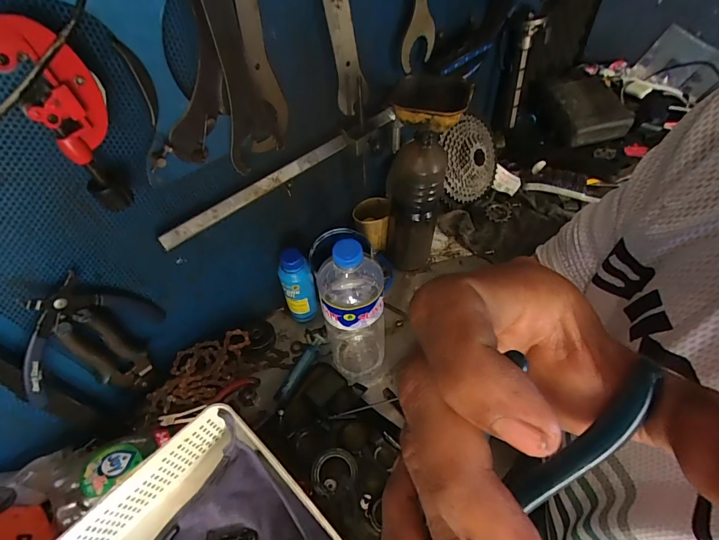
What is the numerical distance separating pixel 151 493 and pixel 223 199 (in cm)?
35.9

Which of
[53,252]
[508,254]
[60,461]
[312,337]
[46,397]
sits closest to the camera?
[53,252]

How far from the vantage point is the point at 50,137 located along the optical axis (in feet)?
1.001

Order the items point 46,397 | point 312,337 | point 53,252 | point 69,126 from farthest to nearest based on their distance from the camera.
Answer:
point 312,337 > point 46,397 > point 53,252 > point 69,126

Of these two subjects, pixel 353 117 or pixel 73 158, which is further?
pixel 353 117

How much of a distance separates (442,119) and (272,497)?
1.607 feet

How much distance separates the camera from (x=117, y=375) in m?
0.488

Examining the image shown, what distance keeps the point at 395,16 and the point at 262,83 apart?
0.248m

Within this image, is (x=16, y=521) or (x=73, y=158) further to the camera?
(x=16, y=521)

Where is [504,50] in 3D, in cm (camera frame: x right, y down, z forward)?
(28.1, -42.5, 74.4)

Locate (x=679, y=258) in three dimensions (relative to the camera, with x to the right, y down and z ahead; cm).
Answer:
(19.2, -0.7, 23.0)

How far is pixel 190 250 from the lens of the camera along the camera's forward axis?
18.78 inches

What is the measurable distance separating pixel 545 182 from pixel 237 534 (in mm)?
805

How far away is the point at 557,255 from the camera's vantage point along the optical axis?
1.144ft

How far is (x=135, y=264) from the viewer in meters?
0.431

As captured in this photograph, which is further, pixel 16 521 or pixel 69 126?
pixel 16 521

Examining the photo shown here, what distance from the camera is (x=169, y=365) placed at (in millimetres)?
547

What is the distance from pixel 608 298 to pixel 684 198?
9.5cm

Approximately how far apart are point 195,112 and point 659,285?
0.407 m

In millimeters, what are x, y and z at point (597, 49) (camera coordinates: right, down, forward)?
(563, -521, 909)

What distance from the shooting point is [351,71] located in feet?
1.599

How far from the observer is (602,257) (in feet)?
0.982

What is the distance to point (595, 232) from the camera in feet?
1.016
